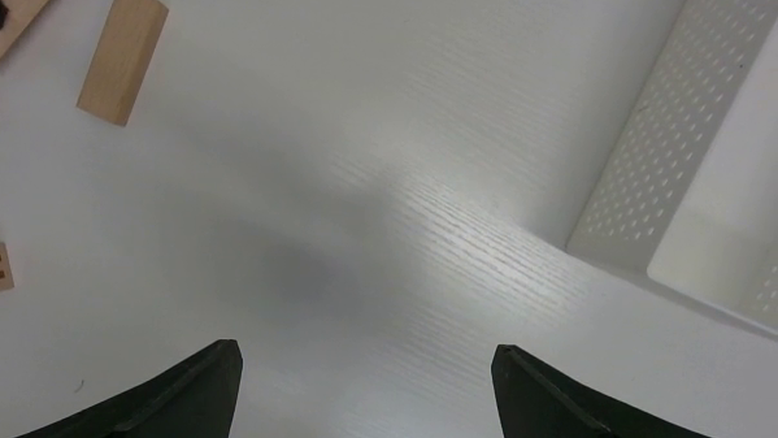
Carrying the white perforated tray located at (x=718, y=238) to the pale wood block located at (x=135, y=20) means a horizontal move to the left in the frame.
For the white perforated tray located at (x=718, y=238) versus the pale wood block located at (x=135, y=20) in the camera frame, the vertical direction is down.
